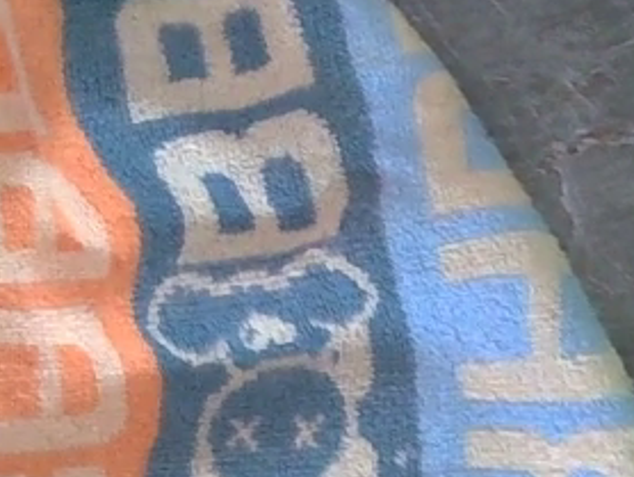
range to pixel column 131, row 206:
21.6 cm
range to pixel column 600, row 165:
19.5 cm
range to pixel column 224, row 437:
20.7 cm
